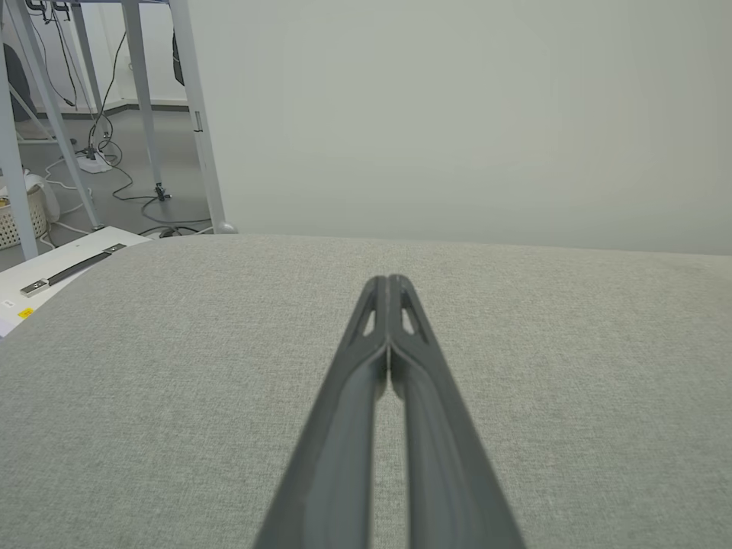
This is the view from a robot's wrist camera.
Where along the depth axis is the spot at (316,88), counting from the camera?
It's about 0.492 m away.
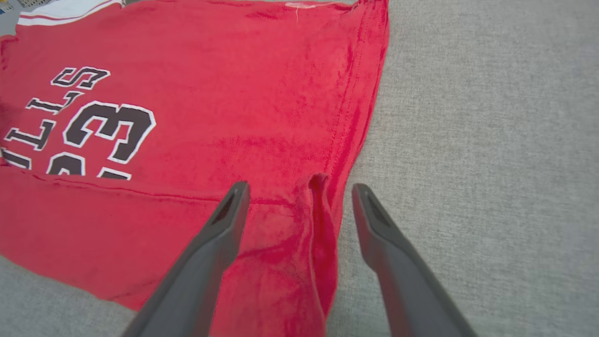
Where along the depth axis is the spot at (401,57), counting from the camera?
It's about 0.172 m away.
